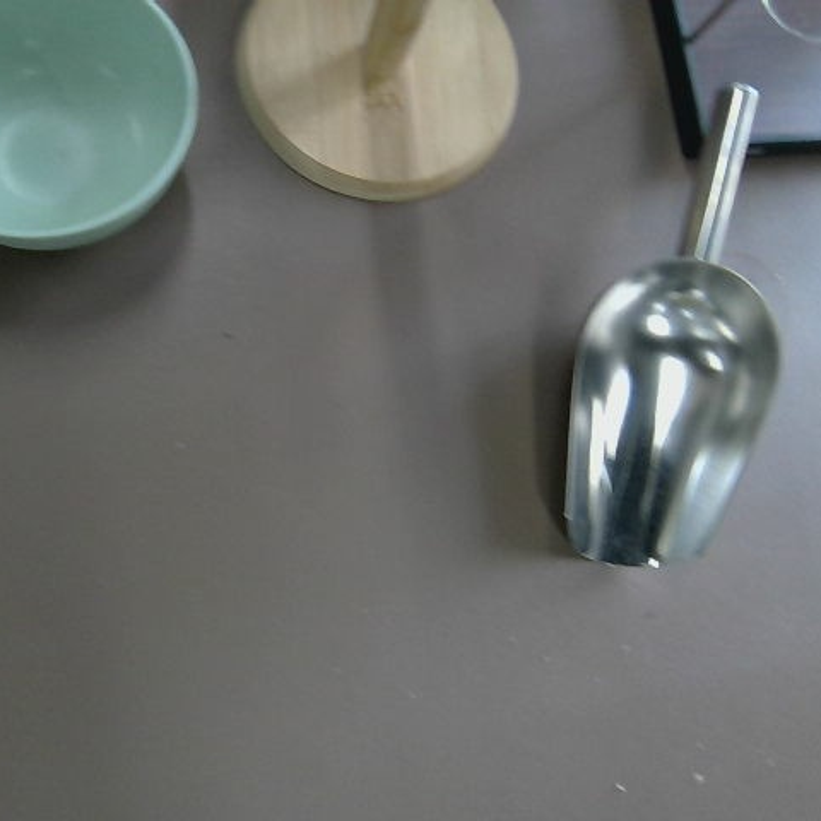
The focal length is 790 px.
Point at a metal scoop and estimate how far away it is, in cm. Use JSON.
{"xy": [679, 351], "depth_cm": 38.2}
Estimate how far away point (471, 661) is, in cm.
36.6
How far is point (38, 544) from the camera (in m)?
0.35
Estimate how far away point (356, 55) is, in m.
0.41
